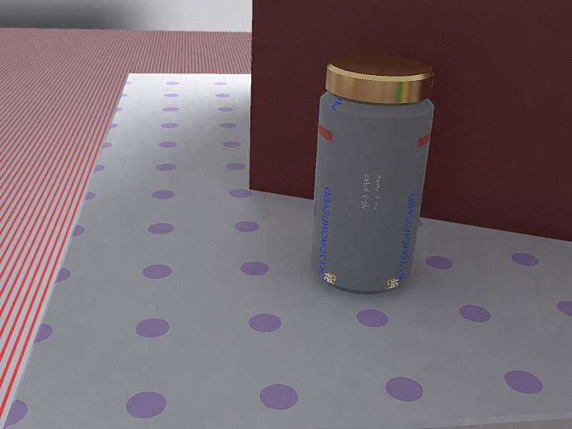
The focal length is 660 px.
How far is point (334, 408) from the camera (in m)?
0.290
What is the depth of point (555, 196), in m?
0.442
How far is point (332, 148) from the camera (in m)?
0.347
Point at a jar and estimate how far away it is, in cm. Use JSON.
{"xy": [370, 171], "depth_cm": 34.0}
